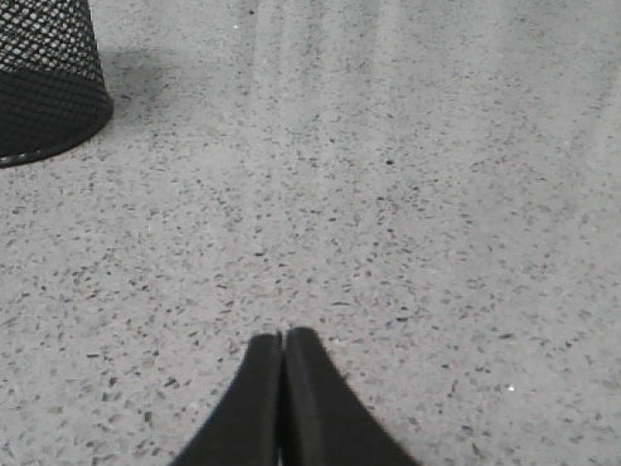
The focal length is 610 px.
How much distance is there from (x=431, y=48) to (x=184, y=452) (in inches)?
11.38

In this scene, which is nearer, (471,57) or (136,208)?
(136,208)

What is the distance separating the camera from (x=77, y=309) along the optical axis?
17.7 centimetres

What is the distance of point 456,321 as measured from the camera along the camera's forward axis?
17.6 cm

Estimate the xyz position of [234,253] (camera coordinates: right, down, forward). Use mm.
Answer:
(-24, 7, 197)

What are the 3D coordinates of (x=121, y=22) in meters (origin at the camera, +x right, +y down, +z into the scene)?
(-0.109, -0.121, 0.348)

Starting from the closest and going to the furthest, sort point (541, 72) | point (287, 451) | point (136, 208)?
point (287, 451), point (136, 208), point (541, 72)

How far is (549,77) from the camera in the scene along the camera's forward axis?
299 mm

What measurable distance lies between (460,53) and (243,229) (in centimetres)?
17.6

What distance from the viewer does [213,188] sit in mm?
224

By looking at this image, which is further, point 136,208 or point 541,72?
point 541,72

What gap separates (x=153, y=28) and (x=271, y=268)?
0.694 ft

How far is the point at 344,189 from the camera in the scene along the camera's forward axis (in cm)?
22.5

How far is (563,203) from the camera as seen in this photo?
0.724ft

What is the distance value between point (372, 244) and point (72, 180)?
0.375 ft

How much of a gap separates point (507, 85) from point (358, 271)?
5.95 inches

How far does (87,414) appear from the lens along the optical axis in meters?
0.150

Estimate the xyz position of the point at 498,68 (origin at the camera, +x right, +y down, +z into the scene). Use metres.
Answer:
(0.092, -0.081, 0.306)

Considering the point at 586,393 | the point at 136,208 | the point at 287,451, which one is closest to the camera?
the point at 287,451

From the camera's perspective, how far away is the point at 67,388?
0.511ft

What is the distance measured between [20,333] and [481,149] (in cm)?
17.8

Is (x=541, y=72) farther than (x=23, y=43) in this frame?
Yes

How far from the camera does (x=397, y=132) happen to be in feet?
0.844
